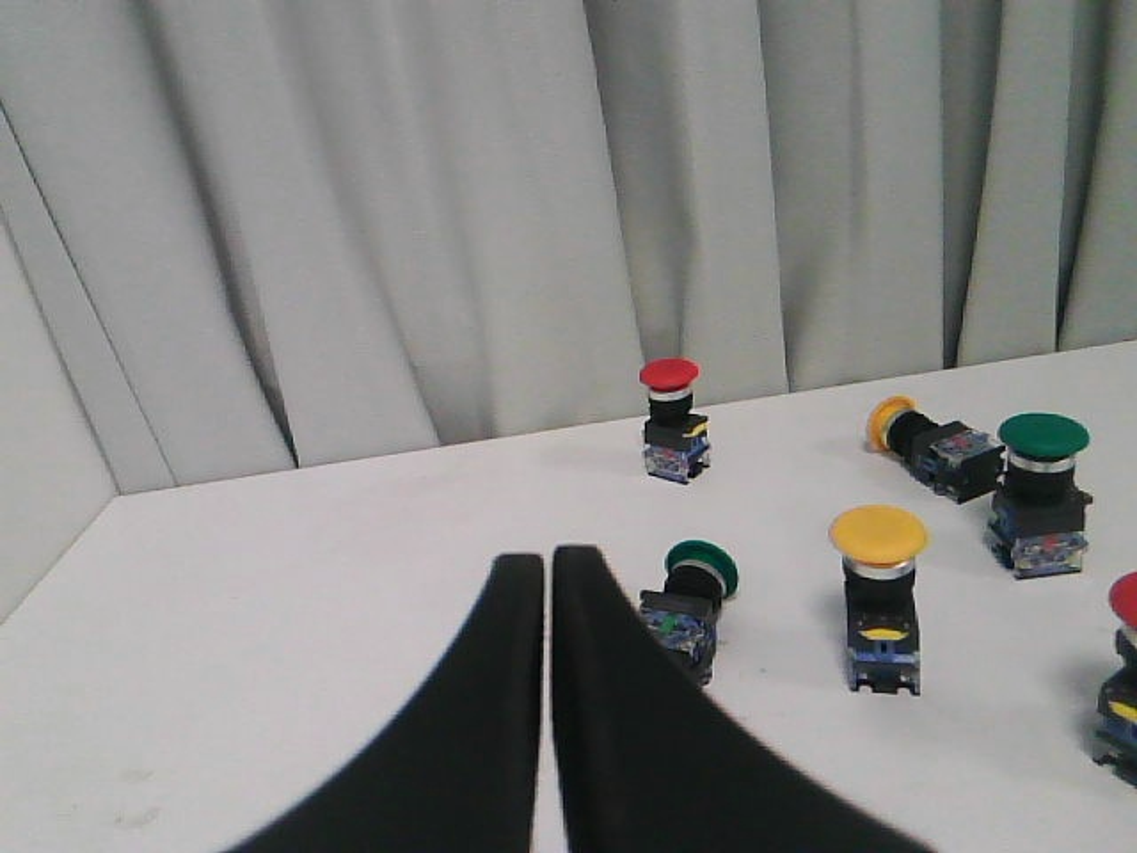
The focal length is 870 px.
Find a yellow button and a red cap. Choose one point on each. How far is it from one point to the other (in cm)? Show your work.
Yellow button: at (874, 534), depth: about 36.0 cm
Red cap: at (665, 374), depth: about 55.3 cm
Difference across the image: about 9.4 cm
Depth difference = 55.3 - 36.0 = 19.3 cm
Total distance = sqrt(difference across the image^2 + depth difference^2) = sqrt(9.4^2 + 19.3^2) = 21.5 cm
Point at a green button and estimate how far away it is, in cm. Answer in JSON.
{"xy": [1036, 434], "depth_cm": 41.3}
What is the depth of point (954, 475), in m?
0.50
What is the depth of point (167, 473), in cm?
68.9
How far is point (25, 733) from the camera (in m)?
0.45
